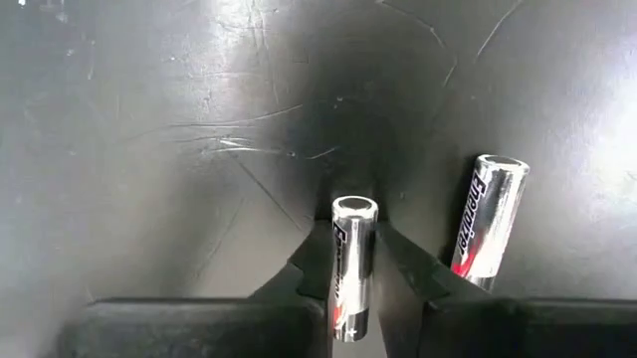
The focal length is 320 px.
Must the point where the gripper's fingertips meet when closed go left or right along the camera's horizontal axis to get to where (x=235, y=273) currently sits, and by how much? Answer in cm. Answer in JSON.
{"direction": "left", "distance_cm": 4.2}

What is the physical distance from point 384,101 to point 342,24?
0.024 metres

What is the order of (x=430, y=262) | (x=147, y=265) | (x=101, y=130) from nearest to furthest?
(x=430, y=262), (x=101, y=130), (x=147, y=265)

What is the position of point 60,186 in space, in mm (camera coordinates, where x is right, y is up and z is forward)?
(-87, -1, 106)

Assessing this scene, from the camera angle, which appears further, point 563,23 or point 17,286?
point 17,286

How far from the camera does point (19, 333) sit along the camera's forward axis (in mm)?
130

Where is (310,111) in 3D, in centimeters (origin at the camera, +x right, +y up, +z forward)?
(-0.3, 2.1, 9.6)

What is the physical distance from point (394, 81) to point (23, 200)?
0.127m

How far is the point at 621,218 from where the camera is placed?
11.1 centimetres

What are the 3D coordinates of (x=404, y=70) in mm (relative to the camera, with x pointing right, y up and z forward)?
(24, 32, 91)

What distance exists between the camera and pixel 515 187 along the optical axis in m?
0.091

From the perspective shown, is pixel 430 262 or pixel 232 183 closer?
pixel 430 262

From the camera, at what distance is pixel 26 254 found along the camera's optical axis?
0.380 feet

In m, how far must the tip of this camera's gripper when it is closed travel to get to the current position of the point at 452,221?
0.036

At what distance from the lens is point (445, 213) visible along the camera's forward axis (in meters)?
0.110

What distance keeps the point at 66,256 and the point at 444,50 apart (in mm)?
146

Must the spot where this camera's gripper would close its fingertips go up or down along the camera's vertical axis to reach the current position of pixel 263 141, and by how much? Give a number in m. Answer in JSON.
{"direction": "up", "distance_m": 0.032}

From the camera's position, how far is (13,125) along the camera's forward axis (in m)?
0.097

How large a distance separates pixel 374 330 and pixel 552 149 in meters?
0.092

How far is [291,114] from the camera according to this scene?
9.7 cm

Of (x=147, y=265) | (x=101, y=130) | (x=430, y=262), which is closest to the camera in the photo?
(x=430, y=262)

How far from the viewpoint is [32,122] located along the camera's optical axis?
0.097 metres

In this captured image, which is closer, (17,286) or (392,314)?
(392,314)

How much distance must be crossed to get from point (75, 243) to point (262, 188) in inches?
2.85

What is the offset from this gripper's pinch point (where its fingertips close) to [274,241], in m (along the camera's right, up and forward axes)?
(-0.027, -0.002, 0.006)

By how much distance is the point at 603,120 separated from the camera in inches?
3.85

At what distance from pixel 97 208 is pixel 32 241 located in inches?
1.16
